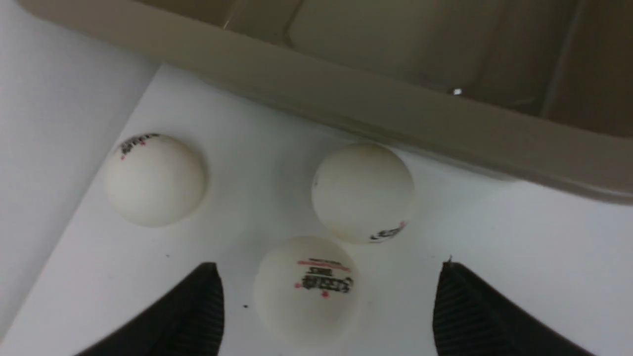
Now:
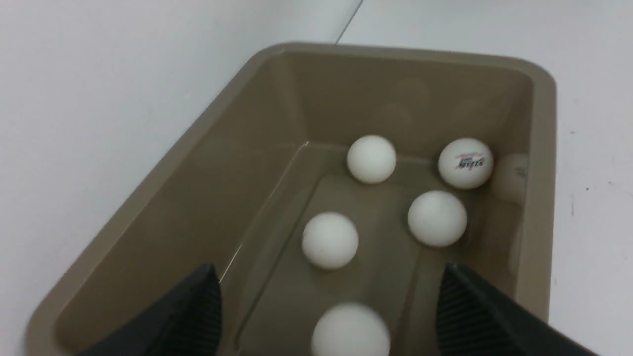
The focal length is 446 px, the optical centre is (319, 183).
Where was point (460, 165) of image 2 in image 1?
out of view
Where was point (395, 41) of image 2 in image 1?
out of view
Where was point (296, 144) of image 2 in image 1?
out of view
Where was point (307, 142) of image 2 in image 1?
out of view
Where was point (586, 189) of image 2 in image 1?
out of view
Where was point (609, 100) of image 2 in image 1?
out of view
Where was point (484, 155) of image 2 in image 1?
out of view
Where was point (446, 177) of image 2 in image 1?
out of view
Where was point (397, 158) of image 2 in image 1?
out of view
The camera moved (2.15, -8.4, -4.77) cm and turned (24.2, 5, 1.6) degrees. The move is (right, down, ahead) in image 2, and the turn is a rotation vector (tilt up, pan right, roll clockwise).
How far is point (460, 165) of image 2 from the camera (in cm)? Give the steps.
Match in image 1: out of view, so can't triangulate
Depth ≈ 33.6 cm
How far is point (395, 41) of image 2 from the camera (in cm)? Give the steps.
Match in image 1: out of view, so can't triangulate
Depth ≈ 57.3 cm
